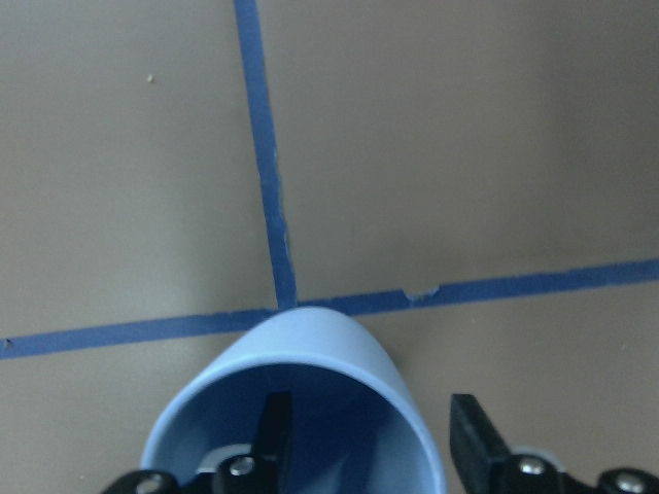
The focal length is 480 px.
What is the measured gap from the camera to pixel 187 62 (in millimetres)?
212

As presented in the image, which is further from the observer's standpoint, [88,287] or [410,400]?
[88,287]

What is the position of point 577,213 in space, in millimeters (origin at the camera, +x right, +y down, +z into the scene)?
(109, -16, 212)

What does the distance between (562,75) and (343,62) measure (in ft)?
0.312

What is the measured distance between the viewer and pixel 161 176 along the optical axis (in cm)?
21.8

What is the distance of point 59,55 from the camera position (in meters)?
0.214

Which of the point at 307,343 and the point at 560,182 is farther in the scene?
the point at 560,182

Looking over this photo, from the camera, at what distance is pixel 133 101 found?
0.215 meters

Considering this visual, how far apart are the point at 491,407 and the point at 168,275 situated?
163 mm

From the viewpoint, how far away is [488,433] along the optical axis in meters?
0.128

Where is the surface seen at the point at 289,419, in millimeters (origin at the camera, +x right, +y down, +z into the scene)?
(-13, 51, 144)

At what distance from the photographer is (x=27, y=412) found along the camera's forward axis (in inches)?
9.19

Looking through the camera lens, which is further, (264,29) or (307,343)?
(264,29)

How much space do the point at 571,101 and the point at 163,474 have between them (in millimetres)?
208

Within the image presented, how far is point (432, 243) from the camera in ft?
0.710

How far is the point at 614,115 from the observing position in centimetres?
20.7

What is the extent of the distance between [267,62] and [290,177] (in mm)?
51
